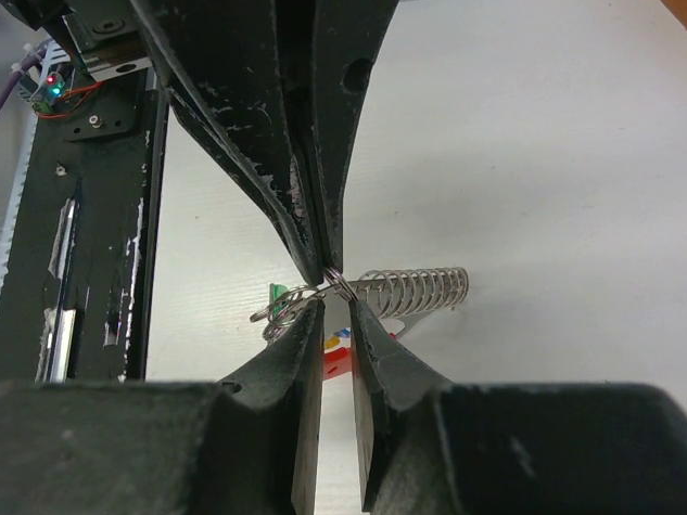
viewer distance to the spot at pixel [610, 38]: 13.5 inches
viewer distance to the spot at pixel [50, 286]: 13.0 inches
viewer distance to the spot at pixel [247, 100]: 3.3 inches
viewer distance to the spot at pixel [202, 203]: 13.5 inches
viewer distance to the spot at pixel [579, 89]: 13.0 inches
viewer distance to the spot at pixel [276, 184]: 4.2 inches
